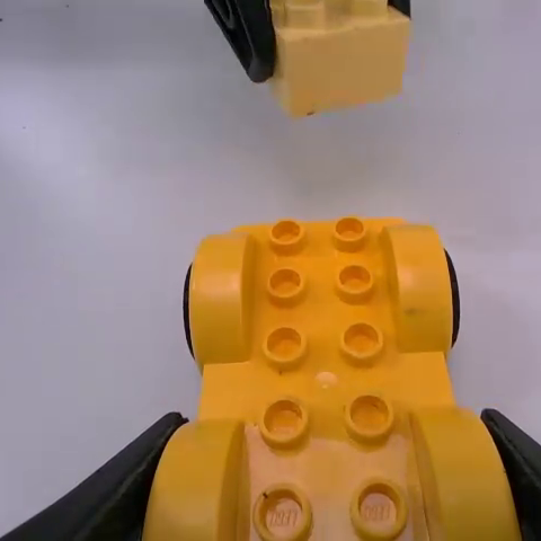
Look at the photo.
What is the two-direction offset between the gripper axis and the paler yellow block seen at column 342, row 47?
0.2 cm to the right and 7.6 cm up
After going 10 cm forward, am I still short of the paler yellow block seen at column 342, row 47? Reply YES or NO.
NO
